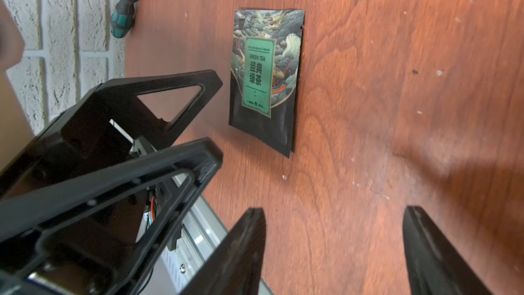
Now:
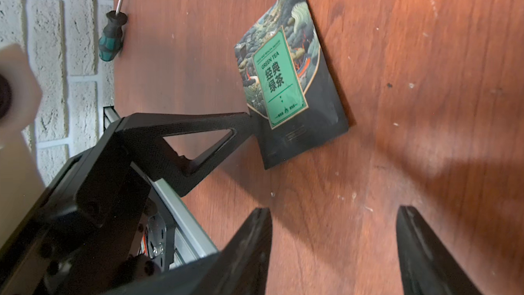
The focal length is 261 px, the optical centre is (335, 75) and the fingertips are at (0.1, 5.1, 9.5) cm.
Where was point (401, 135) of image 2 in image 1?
[424, 123]
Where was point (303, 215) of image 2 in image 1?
[315, 199]
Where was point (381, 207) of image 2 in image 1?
[398, 196]
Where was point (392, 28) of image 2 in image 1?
[421, 12]
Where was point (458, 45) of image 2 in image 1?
[494, 32]
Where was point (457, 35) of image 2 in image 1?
[494, 22]
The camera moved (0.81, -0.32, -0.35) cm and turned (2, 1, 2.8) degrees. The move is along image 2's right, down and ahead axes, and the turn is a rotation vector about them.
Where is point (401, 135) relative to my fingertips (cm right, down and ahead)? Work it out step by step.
In image 1: (424, 123)
Lens distortion: small
With the camera's turn undone = (424, 123) rotated by (-2, -1, -2.8) degrees = (422, 128)
Shift in x = 422 − 401 = 21 px
Pixels from centre = 422 − 335 = 87 px
Depth = (focal length × move right − pixels from centre × move ahead) ÷ shift = (261 × 0.81 − 87 × (-0.35)) ÷ 21 = (211.41 − (-30.45)) ÷ 21 = 241.86 ÷ 21 = 11.5 cm
Right of the camera = (x − centre x) × depth ÷ focal length = (401 − 335) × 11.5 ÷ 261 = 2.9 cm
Down from the camera = (y − centre y) × depth ÷ focal length = (135 − 75) × 11.5 ÷ 261 = 2.6 cm
Offset = (right, down, depth) − fingertips = (2.9, 2.6, 11.5) − (0.1, 5.1, 9.5) = (2.8, -2.5, 2.0) cm
Between the fingers? no
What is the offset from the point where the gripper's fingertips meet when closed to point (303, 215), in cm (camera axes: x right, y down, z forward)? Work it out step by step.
In image 1: (315, 199)
Lens distortion: small
With the camera's turn undone = (315, 199) rotated by (-2, -1, -2.8) degrees = (316, 211)
Shift in x = 316 − 303 = 13 px
Pixels from centre = 316 − 335 = -19 px
Depth = (focal length × move right − pixels from centre × move ahead) ÷ shift = (261 × 0.81 − (-19) × (-0.35)) ÷ 13 = (211.41 − 6.65) ÷ 13 = 204.76 ÷ 13 = 15.8 cm
Right of the camera ≈ -1.9 cm
Down from the camera ≈ 8.0 cm
Offset = (right, down, depth) − fingertips = (-1.9, 8.0, 15.8) − (0.1, 5.1, 9.5) = (-2.0, 2.9, 6.3) cm
Between the fingers? no
